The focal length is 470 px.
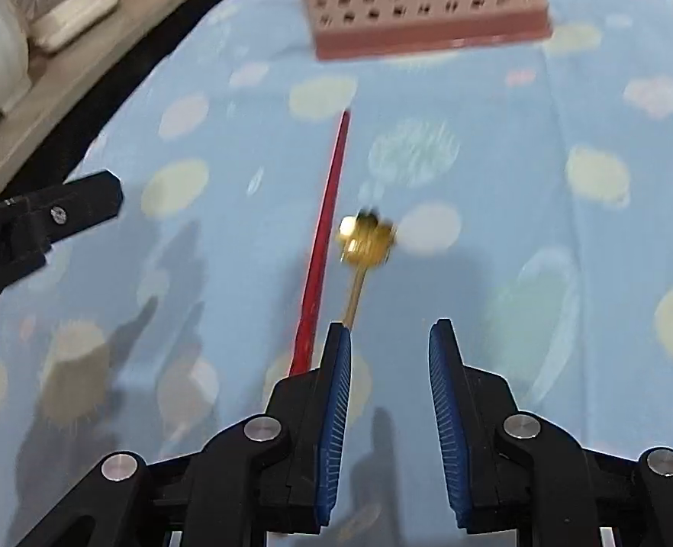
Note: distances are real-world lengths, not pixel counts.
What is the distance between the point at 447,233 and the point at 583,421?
0.105 metres

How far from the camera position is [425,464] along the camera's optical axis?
0.158 metres

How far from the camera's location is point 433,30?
298 millimetres

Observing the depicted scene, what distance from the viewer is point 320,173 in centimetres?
26.1

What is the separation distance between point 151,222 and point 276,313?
124 mm

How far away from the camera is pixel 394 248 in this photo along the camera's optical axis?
0.712 ft

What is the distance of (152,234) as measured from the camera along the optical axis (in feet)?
0.910

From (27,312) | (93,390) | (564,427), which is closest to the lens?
(564,427)

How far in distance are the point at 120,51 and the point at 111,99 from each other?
2.17 inches

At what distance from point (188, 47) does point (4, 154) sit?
8.67 inches

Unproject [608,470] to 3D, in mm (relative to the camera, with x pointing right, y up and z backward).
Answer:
(44, -34, -64)

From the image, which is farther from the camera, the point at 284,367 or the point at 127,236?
the point at 127,236

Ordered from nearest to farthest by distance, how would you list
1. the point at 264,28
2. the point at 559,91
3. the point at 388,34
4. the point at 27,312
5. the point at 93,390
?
the point at 93,390
the point at 559,91
the point at 27,312
the point at 388,34
the point at 264,28

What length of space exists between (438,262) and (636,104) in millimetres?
155

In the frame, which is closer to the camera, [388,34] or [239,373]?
[239,373]

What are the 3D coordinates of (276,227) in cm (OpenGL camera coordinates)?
(-3.2, 2.4, -24.8)

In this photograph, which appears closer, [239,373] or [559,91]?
[239,373]

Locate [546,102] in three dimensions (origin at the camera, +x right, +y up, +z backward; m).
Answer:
(0.120, 0.097, -0.240)

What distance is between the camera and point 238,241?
251 millimetres

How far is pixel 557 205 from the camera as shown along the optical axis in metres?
0.200

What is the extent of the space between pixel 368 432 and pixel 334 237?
0.098 m

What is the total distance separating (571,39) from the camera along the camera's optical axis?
0.890 ft

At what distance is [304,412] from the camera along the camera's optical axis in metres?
0.086
